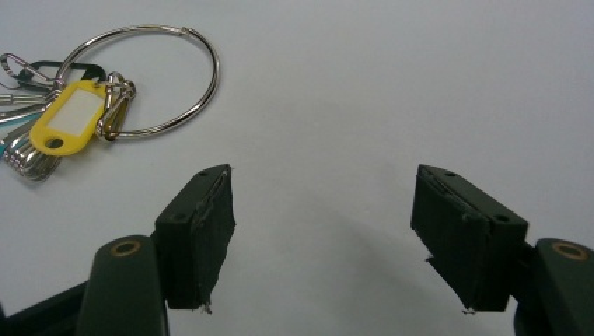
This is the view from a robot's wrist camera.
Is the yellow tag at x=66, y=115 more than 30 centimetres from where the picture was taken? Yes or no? No
